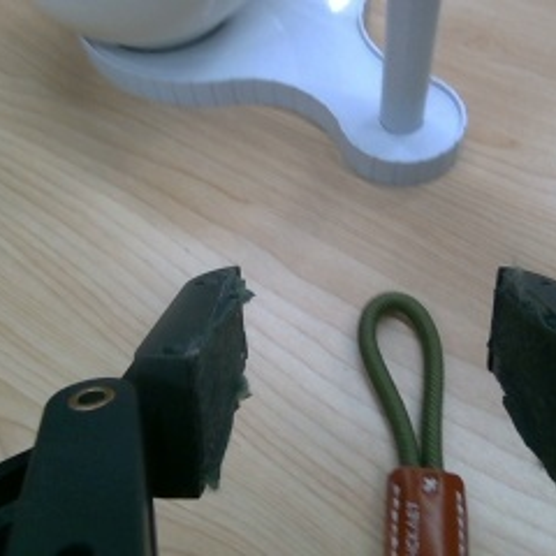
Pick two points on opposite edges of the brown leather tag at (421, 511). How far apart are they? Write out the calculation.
Physical size ≈ 2.3 cm
Endpoints: (388, 511), (464, 511)
Size in pixels = 464 - 388 = 76 px
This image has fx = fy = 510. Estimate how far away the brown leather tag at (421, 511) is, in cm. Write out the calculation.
Depth = focal length * physical size / size in pixels = 510 * 2.3 / 76 = 15.4 cm
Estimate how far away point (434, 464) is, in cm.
16.3
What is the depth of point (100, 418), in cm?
6.2
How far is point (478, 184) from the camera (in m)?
0.225
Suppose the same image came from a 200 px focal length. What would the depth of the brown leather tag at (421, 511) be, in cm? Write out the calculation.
Depth = focal length * physical size / size in pixels = 200 * 2.3 / 76 = 6.1 cm
